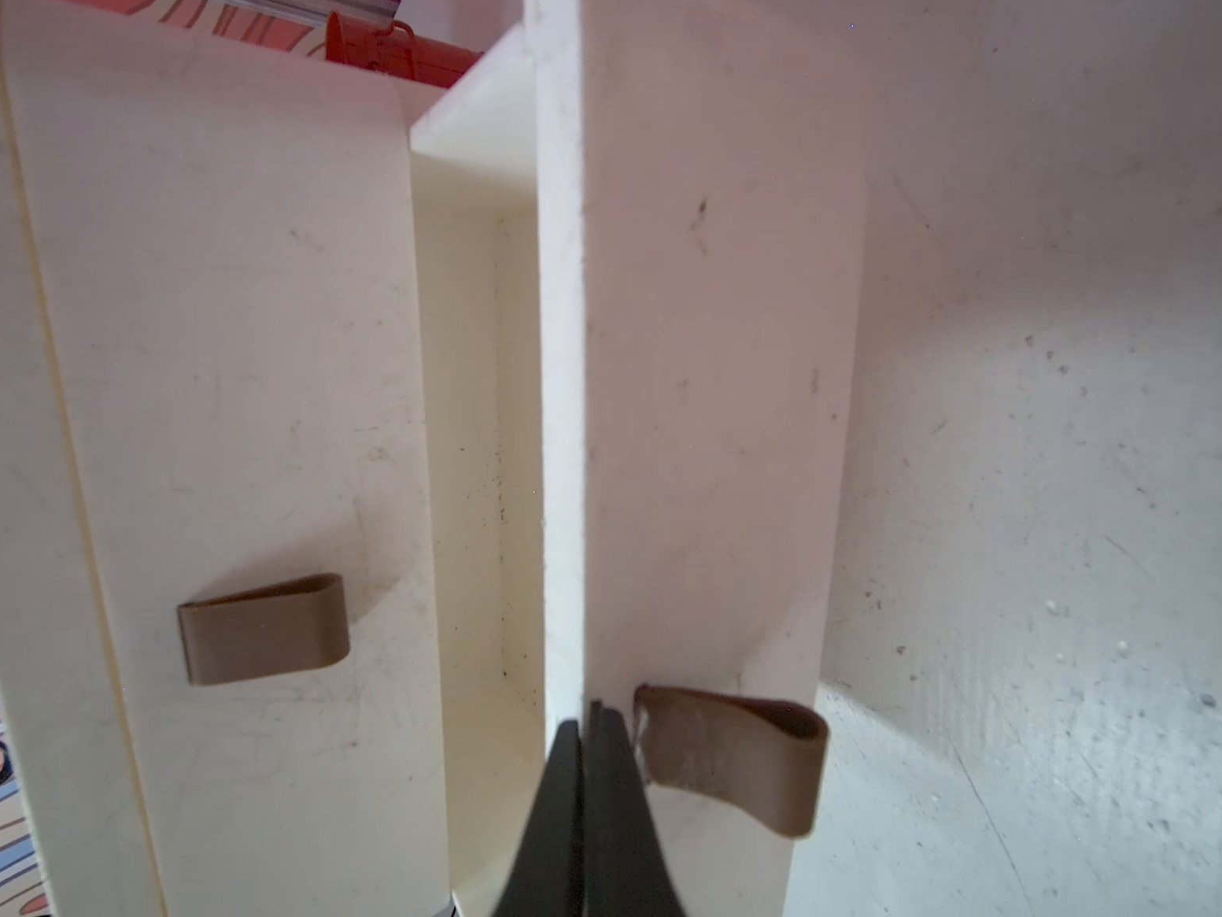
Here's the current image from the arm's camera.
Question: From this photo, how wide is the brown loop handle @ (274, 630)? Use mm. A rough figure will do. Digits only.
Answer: 23

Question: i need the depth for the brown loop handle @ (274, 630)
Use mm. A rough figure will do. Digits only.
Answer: 146

